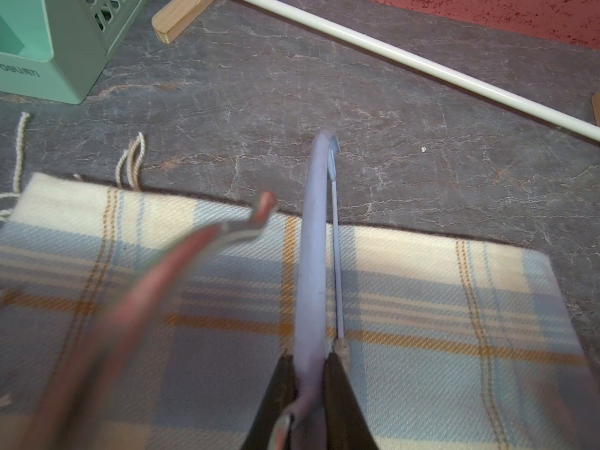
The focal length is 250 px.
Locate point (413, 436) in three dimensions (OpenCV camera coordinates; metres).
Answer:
(0.074, 0.129, 0.162)

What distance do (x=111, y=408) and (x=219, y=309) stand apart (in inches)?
3.14

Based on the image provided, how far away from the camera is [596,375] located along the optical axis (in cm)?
20.9

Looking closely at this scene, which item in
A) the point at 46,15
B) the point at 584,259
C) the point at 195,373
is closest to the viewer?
the point at 195,373

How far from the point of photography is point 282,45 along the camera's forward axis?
1.096 feet

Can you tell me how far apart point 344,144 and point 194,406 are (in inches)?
9.95

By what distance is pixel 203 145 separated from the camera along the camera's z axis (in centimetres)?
25.8

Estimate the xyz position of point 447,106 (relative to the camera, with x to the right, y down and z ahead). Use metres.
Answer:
(0.195, -0.146, 0.323)

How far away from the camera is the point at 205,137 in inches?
10.33

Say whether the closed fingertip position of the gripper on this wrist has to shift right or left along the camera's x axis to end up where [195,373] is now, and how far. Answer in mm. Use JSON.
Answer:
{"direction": "left", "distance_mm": 72}

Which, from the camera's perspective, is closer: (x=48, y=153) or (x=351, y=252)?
(x=351, y=252)

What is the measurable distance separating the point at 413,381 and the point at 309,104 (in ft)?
0.902

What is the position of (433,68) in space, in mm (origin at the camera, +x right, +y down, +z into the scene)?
(174, -190, 318)

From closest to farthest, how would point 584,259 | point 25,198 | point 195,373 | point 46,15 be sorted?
point 195,373
point 25,198
point 46,15
point 584,259

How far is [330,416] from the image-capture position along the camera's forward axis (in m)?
0.066

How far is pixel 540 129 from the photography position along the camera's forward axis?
12.84 inches

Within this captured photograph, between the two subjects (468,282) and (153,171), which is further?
(153,171)

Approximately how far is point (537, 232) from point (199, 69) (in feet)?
1.361

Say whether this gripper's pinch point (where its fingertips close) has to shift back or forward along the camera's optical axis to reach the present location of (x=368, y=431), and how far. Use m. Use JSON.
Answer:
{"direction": "back", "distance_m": 0.034}

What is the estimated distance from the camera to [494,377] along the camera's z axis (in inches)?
7.14

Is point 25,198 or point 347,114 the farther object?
point 347,114

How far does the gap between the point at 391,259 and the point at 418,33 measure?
36.9 centimetres

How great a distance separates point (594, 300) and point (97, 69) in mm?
554

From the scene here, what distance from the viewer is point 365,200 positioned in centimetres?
25.3

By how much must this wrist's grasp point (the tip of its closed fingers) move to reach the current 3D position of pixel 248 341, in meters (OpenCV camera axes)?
(-0.039, 0.026, 0.081)

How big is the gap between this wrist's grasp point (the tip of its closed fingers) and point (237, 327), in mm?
98

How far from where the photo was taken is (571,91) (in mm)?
369
